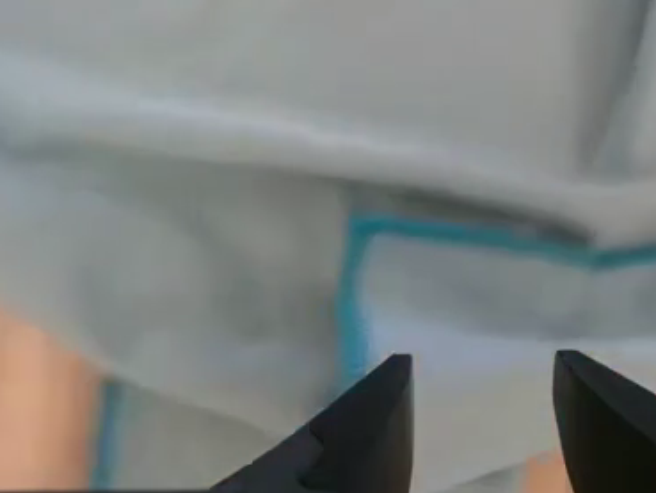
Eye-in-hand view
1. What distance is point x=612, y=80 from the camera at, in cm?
19.4
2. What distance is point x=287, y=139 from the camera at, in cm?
18.5
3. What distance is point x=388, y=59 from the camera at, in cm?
18.8
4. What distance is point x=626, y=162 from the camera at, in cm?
19.5
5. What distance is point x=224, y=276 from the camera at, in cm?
18.5
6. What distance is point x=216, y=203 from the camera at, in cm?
18.4
